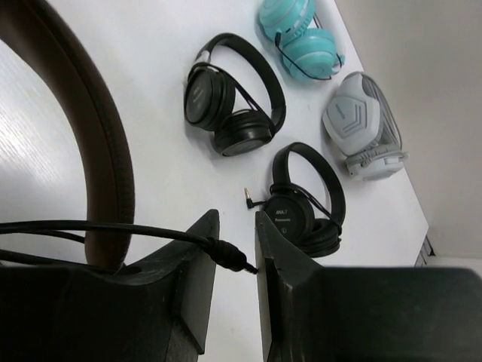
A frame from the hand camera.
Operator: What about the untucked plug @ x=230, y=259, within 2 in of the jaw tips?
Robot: Yes
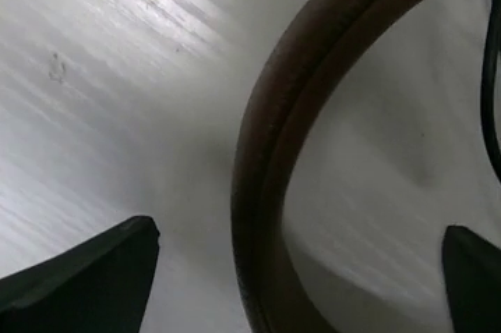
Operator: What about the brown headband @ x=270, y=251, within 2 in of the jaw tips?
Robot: Yes
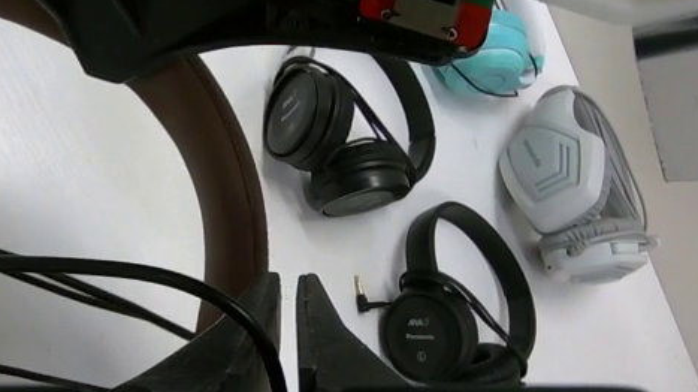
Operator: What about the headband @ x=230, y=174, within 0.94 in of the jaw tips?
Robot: No
